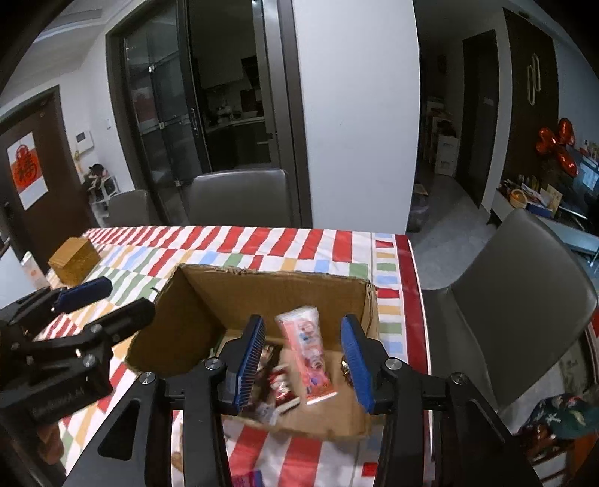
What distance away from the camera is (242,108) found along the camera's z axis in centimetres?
302.9

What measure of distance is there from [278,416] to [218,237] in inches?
18.37

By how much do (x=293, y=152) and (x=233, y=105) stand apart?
2.74m

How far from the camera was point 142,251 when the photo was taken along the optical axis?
574 mm

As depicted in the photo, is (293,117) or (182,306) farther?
(293,117)

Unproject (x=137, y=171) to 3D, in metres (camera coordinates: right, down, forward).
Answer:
(-1.449, -0.759, 1.536)

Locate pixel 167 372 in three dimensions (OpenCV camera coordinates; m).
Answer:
(-0.167, 0.140, 0.223)

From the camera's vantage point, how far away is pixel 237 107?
302.6 centimetres

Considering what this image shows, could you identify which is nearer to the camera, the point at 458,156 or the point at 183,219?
the point at 183,219

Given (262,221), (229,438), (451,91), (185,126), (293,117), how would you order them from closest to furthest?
(229,438)
(262,221)
(293,117)
(185,126)
(451,91)

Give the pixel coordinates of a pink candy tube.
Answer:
[307,352]

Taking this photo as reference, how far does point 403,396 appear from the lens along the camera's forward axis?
6.1 centimetres

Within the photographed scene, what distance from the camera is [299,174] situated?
126.3cm

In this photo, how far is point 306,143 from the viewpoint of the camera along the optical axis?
1131 mm

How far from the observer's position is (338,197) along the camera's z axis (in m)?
1.31

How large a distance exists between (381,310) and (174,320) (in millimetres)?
314

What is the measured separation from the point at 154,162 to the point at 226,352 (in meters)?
2.06

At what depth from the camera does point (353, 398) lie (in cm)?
25.2
